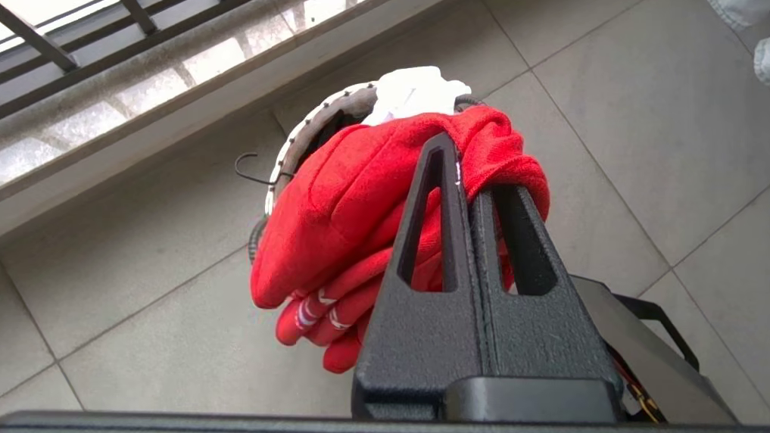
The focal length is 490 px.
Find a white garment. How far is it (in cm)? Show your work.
Pixel: (415, 93)
Edge pixels: (377, 98), (467, 85)
Apparent size = sqrt((467 - 377)**2 + (98 - 85)**2) = 91 px
Physical size ~ 15.1 cm
Distance from the camera = focal length * physical size / apparent size = 490 * 15.1 / 91 = 81.3 cm
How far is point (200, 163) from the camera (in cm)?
109.8
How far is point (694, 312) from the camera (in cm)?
123.3
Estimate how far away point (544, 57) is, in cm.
127.4
